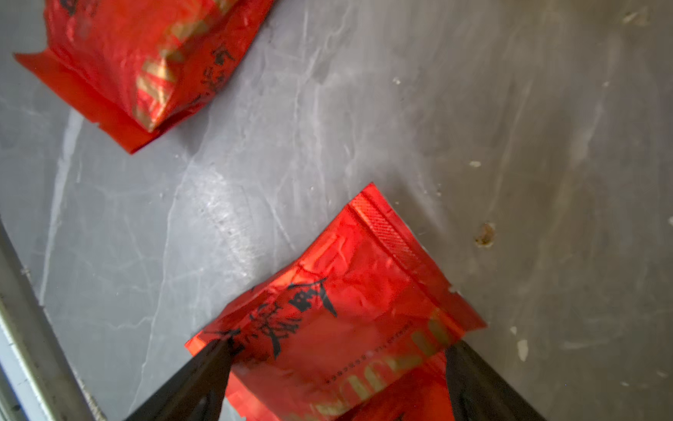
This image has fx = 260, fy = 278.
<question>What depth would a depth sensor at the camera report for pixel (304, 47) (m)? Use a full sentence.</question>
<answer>Relative to the camera, pixel (304, 47) sits at a depth of 0.107 m.</answer>
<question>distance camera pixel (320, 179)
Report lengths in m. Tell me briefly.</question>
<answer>The depth of pixel (320, 179) is 0.111 m.</answer>
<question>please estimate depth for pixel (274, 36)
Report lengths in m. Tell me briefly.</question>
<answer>Measured from the camera, pixel (274, 36) is 0.106 m away.</answer>
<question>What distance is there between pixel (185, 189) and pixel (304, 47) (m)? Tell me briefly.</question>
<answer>The Euclidean distance from pixel (185, 189) to pixel (304, 47) measures 0.076 m.</answer>
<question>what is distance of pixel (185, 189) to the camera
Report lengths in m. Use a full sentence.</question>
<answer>From where the picture was taken, pixel (185, 189) is about 0.110 m away.</answer>
